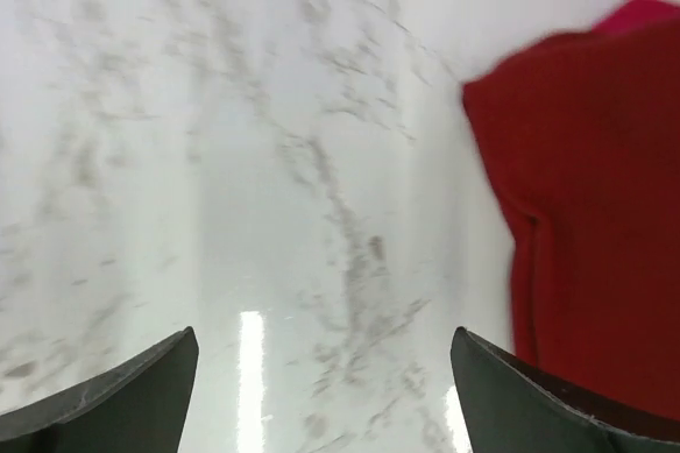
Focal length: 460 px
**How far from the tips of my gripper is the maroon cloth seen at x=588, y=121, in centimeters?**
roughly 19.1 cm

